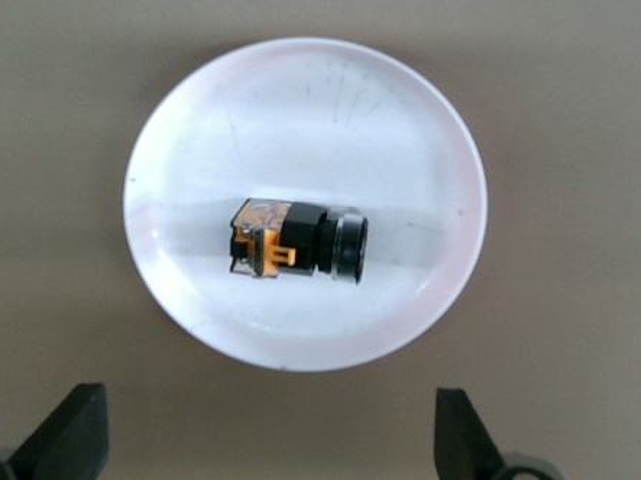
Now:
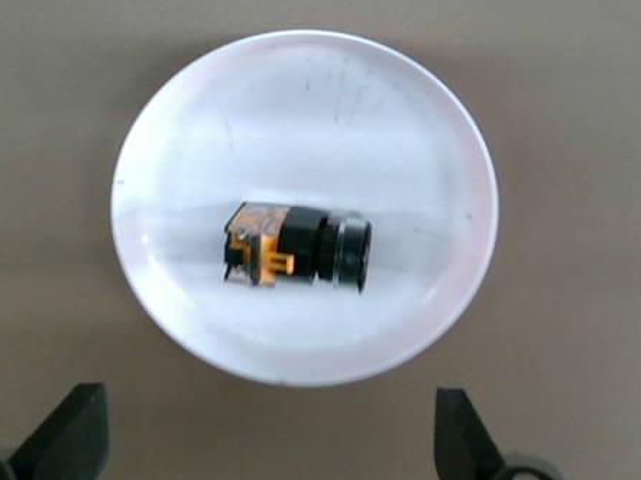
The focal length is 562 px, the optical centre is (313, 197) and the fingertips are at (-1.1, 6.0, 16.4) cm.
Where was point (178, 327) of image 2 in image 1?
[186, 316]
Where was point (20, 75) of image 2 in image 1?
[38, 78]
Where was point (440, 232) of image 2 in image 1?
[433, 226]
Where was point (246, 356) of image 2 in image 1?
[250, 343]
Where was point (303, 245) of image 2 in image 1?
[304, 239]
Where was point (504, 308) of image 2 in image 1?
[493, 299]
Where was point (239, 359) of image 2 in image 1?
[243, 346]
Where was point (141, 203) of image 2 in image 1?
[151, 199]
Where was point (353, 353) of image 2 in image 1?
[351, 340]
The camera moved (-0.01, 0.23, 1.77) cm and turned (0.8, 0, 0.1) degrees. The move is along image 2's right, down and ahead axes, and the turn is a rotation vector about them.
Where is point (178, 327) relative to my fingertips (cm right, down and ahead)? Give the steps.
Same point in image 1: (186, 316)
Lens distortion: small
Corrected for the turn = (186, 316) rotated by (-0.8, 0, -0.1) degrees = (186, 324)
Parallax in x = 186 − 178 = 8 px, too small to triangulate
Estimated depth ≈ 29.5 cm
Right of the camera = (x − centre x) × depth / focal length = (178 − 313) × 29.5 / 562 = -7.1 cm
Down from the camera = (y − centre y) × depth / focal length = (327 − 197) × 29.5 / 562 = 6.8 cm
From the fingertips = (right, down, depth) − fingertips = (-7.1, 6.8, 29.5) − (-1.1, 6.0, 16.4) = (-6.0, 0.8, 13.1) cm
If I closed now, would that point be between the fingertips? no
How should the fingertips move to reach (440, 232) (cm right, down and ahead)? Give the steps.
Same point in image 1: (433, 226)
Lens distortion: small
Corrected for the turn = (433, 226) rotated by (-0.8, 0, -0.1) degrees = (433, 234)
Parallax in x = 433 − 440 = -7 px, too small to triangulate
Estimated depth ≈ 28.9 cm
Right of the camera = (x − centre x) × depth / focal length = (440 − 313) × 28.9 / 562 = 6.5 cm
Down from the camera = (y − centre y) × depth / focal length = (232 − 197) × 28.9 / 562 = 1.8 cm
From the fingertips = (right, down, depth) − fingertips = (6.5, 1.8, 28.9) − (-1.1, 6.0, 16.4) = (7.6, -4.2, 12.5) cm
If I closed now, would that point be between the fingertips? no
